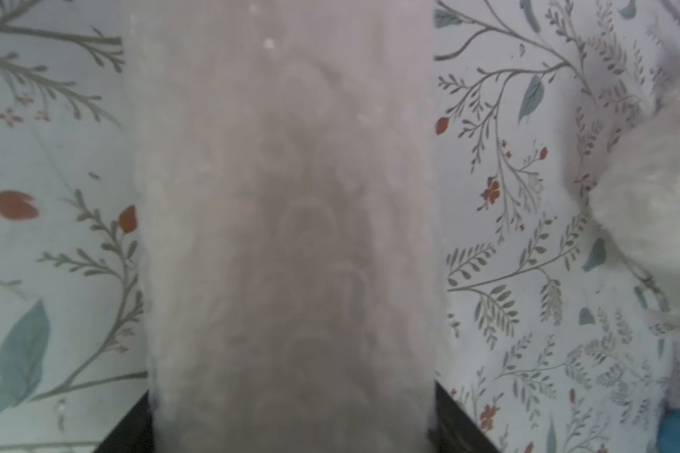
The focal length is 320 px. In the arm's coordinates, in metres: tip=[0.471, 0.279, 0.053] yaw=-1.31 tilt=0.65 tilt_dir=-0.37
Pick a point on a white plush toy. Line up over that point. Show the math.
White plush toy: at (676, 194)
Going straight down, the gripper lands at: (269, 350)
Gap right in the picture: about 0.181 m
Gap up in the picture: about 0.058 m
Picture right, in the arm's axes = (cos(yaw), sin(yaw)) = (cos(-1.31), sin(-1.31)) = (0.258, -0.966)
Picture up, in the arm's axes = (-sin(yaw), cos(yaw)) = (0.966, 0.258)
Move = gap right * picture right + gap up * picture up = 0.181 * (0.258, -0.966) + 0.058 * (0.966, 0.258) = (0.103, -0.160) m
New position = tip + move = (0.471, 0.279) + (0.103, -0.160) = (0.574, 0.119) m
Distance to move = sqrt(0.103^2 + (-0.160)^2) = 0.190 m
Already lined up (within 0.02 m)? 0.190 >= 0.02, so no
